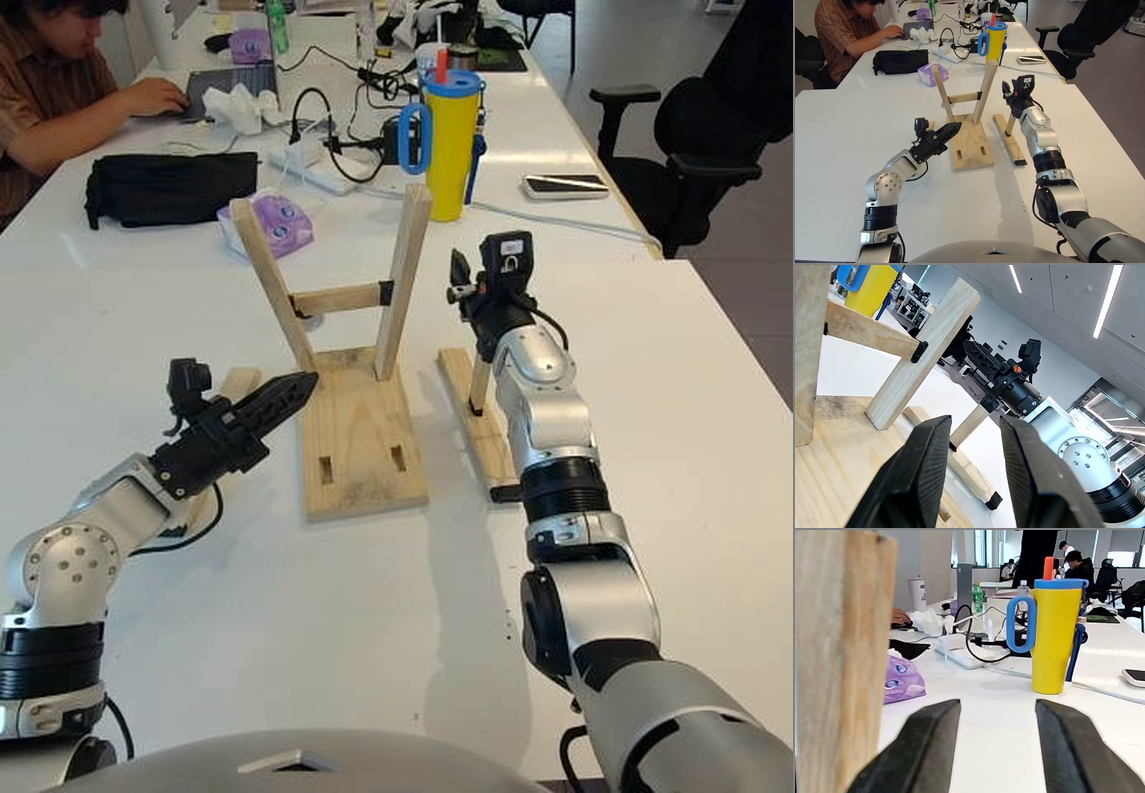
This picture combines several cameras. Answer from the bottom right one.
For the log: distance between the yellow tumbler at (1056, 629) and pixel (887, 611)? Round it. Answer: Approximately 0.36 m.
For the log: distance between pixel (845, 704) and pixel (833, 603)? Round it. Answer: Approximately 0.03 m.
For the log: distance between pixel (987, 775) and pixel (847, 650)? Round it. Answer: Approximately 0.22 m.
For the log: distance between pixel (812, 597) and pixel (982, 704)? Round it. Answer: Approximately 0.33 m.
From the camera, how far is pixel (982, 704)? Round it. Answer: Approximately 0.39 m.
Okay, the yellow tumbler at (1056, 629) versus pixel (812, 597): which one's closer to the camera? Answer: Pixel (812, 597).
